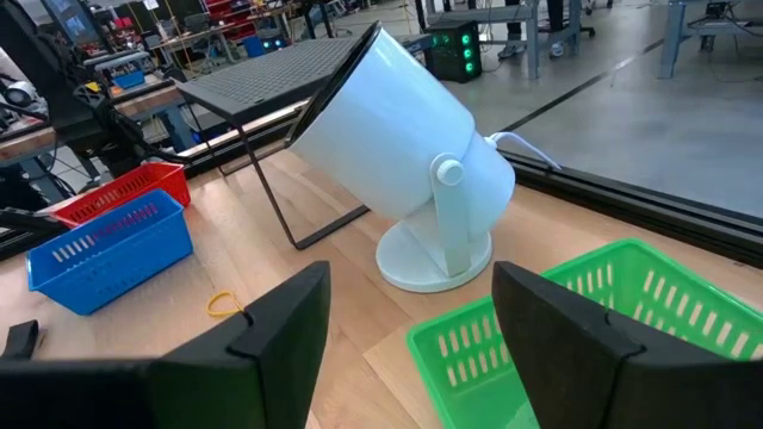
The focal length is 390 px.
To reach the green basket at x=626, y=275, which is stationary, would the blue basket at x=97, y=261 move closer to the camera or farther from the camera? closer
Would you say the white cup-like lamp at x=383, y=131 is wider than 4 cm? Yes
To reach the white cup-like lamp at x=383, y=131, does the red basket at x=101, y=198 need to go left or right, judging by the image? right
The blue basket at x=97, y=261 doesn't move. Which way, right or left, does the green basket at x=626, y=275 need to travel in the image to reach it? left
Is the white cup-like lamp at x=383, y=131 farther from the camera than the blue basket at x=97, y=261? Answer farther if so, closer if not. closer
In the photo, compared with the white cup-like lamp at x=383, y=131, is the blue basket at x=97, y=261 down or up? down
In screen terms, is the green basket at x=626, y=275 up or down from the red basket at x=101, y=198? down
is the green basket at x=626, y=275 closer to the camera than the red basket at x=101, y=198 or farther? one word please closer
